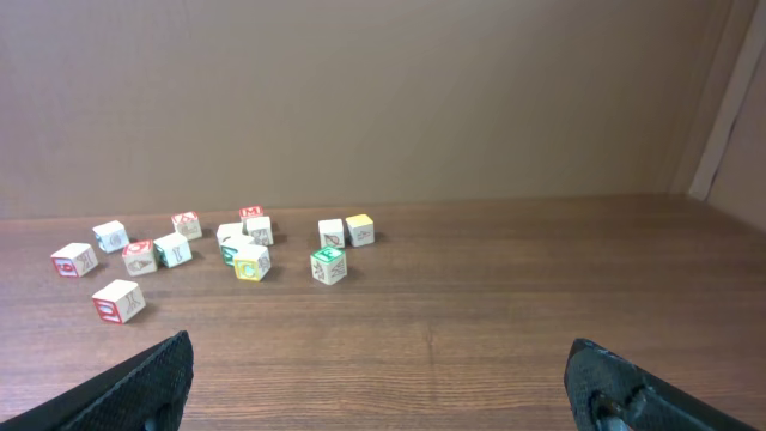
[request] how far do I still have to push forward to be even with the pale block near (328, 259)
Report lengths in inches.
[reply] 11.9in forward.
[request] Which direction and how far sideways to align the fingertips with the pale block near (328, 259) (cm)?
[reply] Maybe 5.9cm to the left.
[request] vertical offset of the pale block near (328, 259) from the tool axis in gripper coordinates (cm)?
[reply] Move 15.4cm down.
